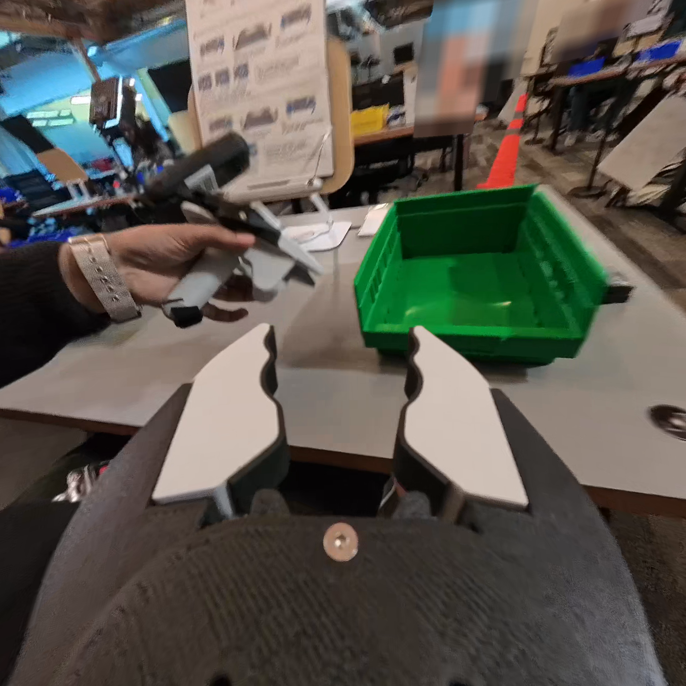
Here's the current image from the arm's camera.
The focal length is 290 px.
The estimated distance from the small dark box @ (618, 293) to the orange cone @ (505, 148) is 299 cm.
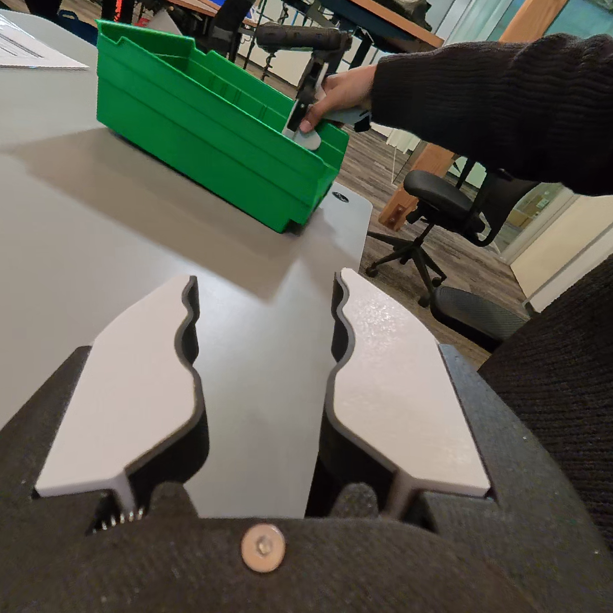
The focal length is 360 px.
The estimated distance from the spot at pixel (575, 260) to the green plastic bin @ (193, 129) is 324 cm.
